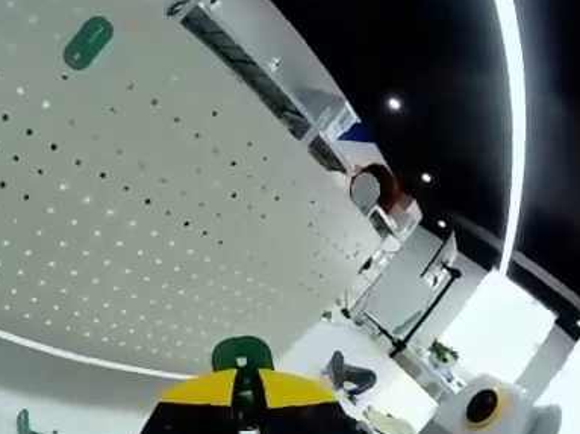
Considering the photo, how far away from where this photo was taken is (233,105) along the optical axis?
0.932ft

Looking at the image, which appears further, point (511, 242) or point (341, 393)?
point (511, 242)

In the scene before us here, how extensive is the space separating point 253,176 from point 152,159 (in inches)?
4.39

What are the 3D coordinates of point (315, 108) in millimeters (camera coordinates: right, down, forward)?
(273, -1066, 3024)

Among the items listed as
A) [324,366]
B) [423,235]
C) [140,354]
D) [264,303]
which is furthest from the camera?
[423,235]

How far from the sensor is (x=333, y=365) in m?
0.841

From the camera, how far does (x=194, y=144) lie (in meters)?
0.280

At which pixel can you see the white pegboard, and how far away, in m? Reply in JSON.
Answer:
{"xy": [114, 198], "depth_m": 0.256}

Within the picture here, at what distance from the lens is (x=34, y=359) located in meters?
0.246

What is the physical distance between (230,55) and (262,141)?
241.6cm

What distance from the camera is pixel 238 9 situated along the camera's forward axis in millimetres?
2418

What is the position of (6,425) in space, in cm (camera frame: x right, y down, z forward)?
(-24.4, 19.3, 15.2)

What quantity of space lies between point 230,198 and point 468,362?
5584 mm

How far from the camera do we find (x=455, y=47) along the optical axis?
7.209 ft

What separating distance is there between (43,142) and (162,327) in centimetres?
26.5

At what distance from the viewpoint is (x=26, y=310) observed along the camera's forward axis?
0.788 ft

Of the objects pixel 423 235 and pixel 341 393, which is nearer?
pixel 341 393

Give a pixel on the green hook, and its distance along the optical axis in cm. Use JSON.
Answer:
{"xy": [243, 356], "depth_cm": 11.9}

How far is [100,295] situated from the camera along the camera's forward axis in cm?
29.0
